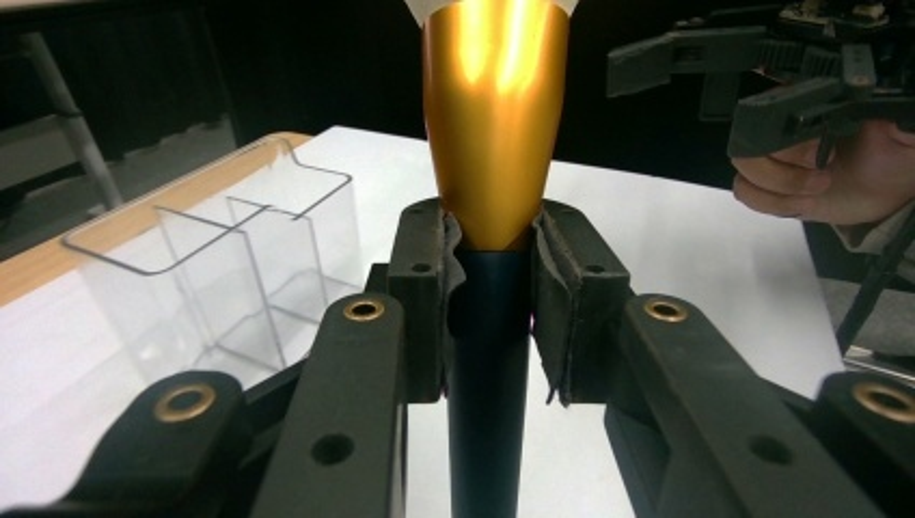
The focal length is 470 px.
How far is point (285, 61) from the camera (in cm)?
124.4
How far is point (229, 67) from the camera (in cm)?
129.1
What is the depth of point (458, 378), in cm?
9.3
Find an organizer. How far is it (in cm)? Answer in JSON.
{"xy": [221, 264], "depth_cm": 19.8}
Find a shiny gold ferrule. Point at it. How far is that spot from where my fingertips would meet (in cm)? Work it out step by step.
Where the fingertips would meet: pixel (499, 267), depth ≈ 11.2 cm
Shiny gold ferrule: pixel (493, 42), depth ≈ 7.6 cm
Forward = object depth - fingertip depth = 7.6 - 11.2 = -3.6 cm
Right of the fingertips ≈ -0.4 cm
Down from the fingertips ≈ -3.7 cm
Straight-line distance = √(forward² + right² + down²) = √((-3.6)² + (-0.4)² + (-3.7)²) = 5.2 cm
